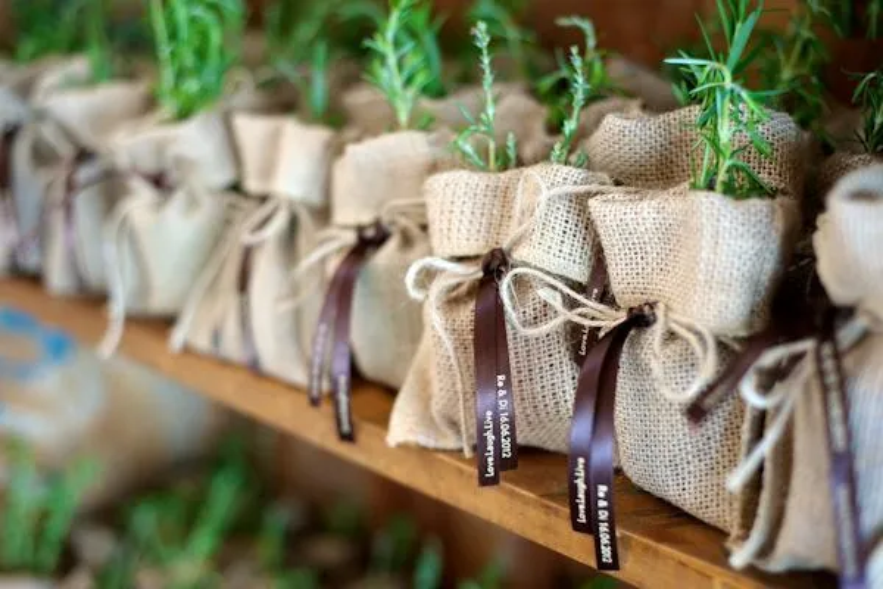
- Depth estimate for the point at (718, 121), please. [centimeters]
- 63.0cm
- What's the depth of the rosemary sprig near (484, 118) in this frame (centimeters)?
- 69.7cm
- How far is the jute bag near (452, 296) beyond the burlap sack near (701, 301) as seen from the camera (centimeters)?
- 9.5cm
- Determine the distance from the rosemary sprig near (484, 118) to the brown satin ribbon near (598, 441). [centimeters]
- 15.9cm
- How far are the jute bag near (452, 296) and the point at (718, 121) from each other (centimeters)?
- 15.2cm
